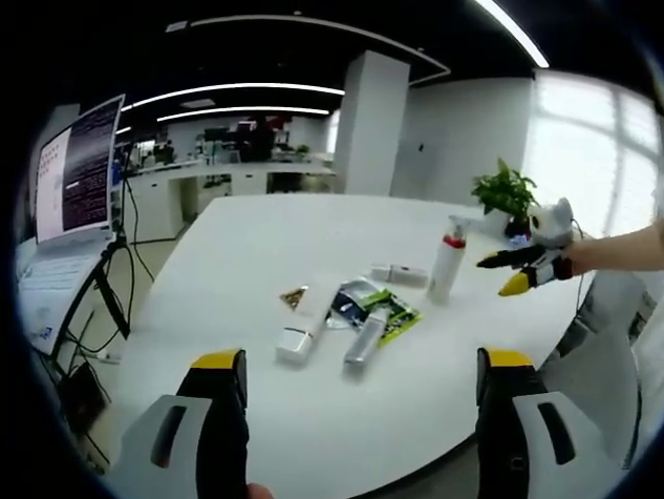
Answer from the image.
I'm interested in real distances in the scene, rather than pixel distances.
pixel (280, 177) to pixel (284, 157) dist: 0.96 m
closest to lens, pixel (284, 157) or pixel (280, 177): Pixel (280, 177)
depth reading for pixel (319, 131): 5.60 m
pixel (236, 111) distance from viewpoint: 4.67 m
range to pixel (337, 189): 3.06 m
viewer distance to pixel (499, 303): 0.38 m
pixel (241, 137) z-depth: 4.10 m
